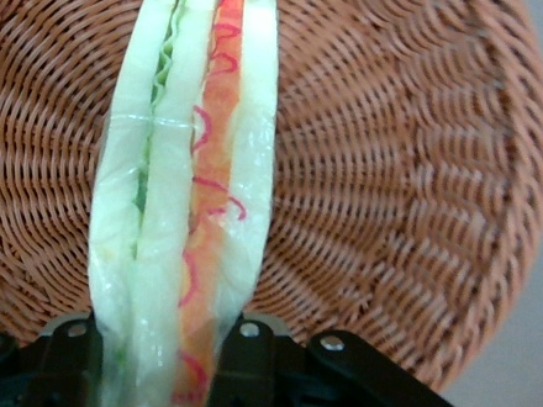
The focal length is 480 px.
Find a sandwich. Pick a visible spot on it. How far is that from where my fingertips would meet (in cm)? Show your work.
Where the fingertips would meet: pixel (175, 292), depth: about 16.3 cm
Sandwich: pixel (189, 209), depth: about 13.5 cm
Forward = object depth - fingertip depth = 13.5 - 16.3 = -2.8 cm
Right of the fingertips: about 0.6 cm
Down from the fingertips: about -3.3 cm
Total distance = sqrt(forward^2 + right^2 + down^2) = sqrt((-2.8)^2 + 0.6^2 + (-3.3)^2) = 4.4 cm
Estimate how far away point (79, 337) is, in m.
0.114
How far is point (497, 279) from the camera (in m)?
0.196
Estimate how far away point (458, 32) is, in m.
0.185
